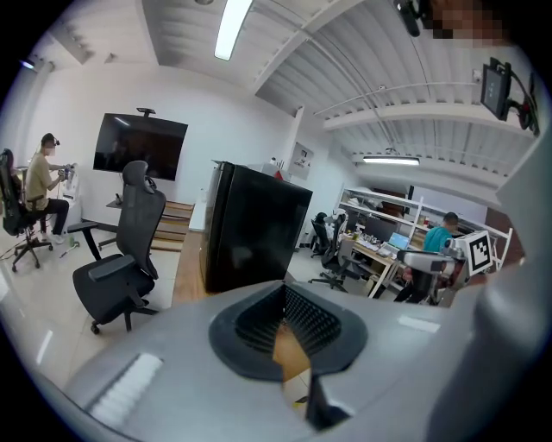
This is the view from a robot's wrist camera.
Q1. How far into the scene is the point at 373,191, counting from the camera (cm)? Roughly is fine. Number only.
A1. 439

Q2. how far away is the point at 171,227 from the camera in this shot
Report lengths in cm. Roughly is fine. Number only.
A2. 156

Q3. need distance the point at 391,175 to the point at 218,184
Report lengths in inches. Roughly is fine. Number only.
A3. 162

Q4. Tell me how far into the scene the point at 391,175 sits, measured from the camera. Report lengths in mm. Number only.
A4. 2742

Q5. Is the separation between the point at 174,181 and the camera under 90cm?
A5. Nope.

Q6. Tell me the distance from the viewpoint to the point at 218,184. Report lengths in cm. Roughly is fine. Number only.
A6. 35

